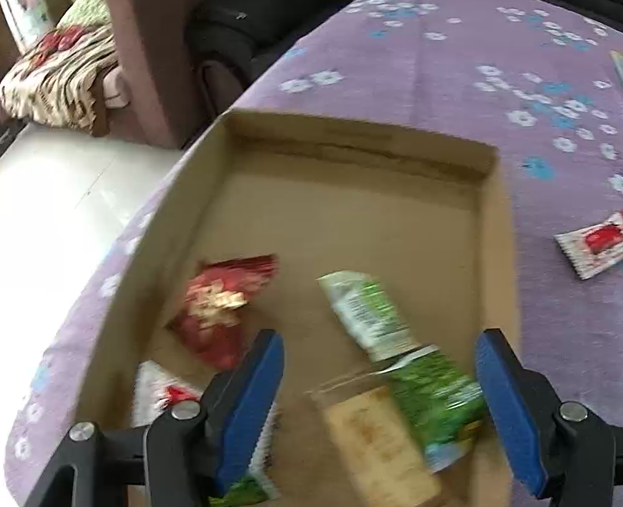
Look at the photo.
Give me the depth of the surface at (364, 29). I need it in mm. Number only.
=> 403
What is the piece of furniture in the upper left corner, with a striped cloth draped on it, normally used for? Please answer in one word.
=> Sitting
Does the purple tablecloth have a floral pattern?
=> Yes, it does.
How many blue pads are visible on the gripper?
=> There are two blue pads visible on the gripper.
